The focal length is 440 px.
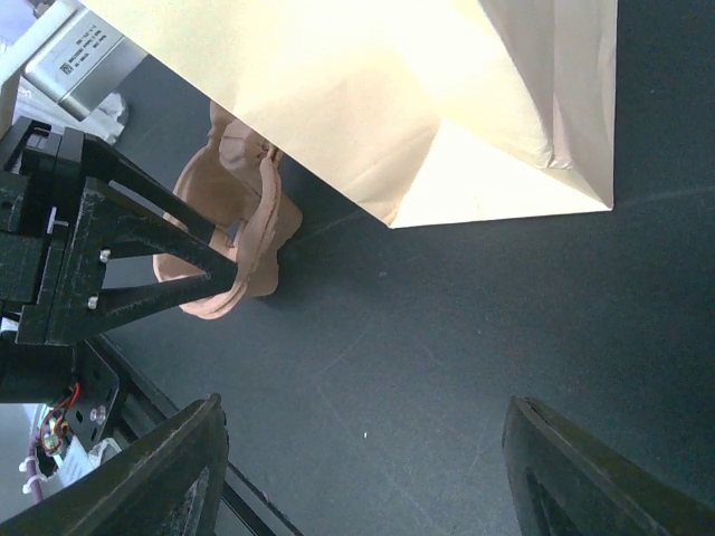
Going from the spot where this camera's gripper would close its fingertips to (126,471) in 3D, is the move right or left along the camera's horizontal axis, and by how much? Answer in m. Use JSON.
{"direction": "left", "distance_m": 0.035}

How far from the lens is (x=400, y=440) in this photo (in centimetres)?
20.9

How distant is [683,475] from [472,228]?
0.406 feet

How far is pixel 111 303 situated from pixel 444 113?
0.159 m

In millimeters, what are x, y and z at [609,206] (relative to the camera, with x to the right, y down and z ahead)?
(104, -26, 176)

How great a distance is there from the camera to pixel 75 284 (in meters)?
0.170

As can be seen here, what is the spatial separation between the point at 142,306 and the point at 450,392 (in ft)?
0.474

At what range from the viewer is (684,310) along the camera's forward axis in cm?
15.5

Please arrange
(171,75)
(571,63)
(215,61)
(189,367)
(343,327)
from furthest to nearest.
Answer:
(171,75) > (189,367) > (343,327) > (571,63) > (215,61)

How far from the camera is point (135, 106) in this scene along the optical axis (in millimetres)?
506

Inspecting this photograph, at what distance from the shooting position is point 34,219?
6.75 inches

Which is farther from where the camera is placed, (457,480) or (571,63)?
(457,480)

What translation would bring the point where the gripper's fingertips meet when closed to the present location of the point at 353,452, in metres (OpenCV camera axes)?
(-0.002, 0.060, 0.127)

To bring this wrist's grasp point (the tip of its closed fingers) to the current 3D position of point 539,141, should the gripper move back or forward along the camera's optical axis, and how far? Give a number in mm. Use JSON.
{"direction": "forward", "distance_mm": 45}

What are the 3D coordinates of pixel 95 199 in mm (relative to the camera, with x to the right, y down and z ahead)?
(-94, -26, 159)

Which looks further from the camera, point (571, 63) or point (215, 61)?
point (571, 63)

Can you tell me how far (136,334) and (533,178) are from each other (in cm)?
34.4

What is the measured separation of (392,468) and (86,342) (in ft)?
1.100

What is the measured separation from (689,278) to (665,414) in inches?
1.95

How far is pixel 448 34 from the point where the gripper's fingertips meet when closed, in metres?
0.095

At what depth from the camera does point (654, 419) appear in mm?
153

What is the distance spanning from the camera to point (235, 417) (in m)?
0.281

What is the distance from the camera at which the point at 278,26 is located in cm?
12.8

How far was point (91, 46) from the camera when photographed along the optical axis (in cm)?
15.7

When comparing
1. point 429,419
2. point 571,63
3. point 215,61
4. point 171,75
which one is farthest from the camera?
point 171,75

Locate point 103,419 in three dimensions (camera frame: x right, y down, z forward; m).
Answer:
(-0.206, 0.123, 0.357)

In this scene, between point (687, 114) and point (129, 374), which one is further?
point (129, 374)
